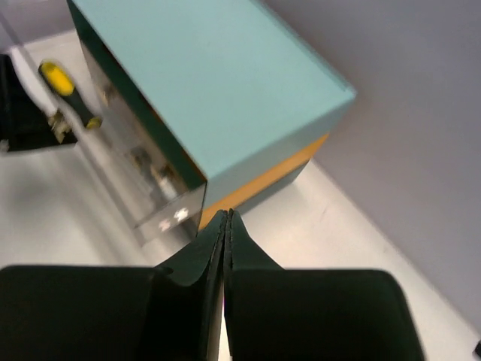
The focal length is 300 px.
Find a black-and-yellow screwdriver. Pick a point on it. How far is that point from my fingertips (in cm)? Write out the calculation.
Where the fingertips would meet: pixel (228, 217), depth ≈ 14.9 cm
Black-and-yellow screwdriver: pixel (55, 77), depth ≈ 35.3 cm
Ahead = object depth - fingertip depth = 35.3 - 14.9 = 20.4 cm
Right of the fingertips ≈ -21.8 cm
Down from the fingertips ≈ -14.7 cm
Total distance = sqrt(ahead^2 + right^2 + down^2) = sqrt(20.4^2 + (-21.8)^2 + (-14.7)^2) = 33.3 cm
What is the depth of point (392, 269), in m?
0.533
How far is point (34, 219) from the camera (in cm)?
45.2
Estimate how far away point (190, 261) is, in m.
0.084
